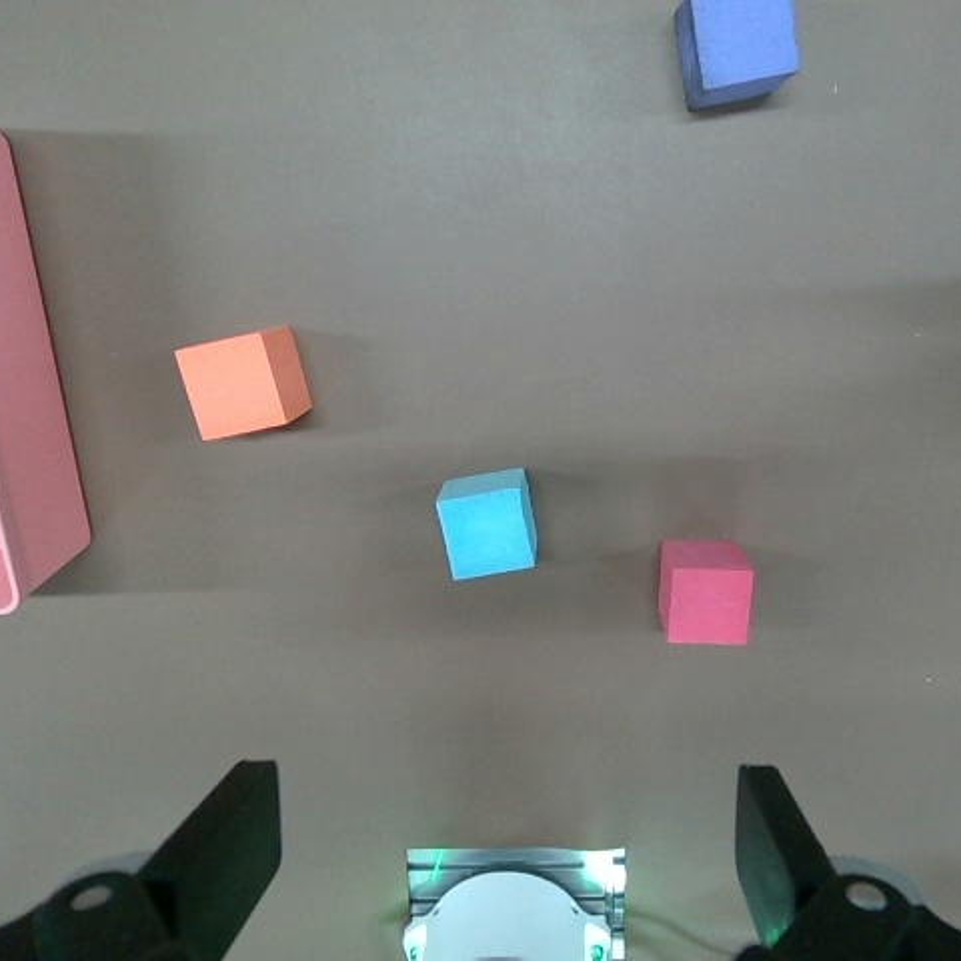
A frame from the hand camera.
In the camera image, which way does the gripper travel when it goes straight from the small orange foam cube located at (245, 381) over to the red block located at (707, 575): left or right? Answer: Right.
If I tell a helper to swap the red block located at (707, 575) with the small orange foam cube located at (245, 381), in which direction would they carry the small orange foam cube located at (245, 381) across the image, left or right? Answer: Right.
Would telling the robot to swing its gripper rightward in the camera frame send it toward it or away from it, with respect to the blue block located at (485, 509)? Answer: Away from it.
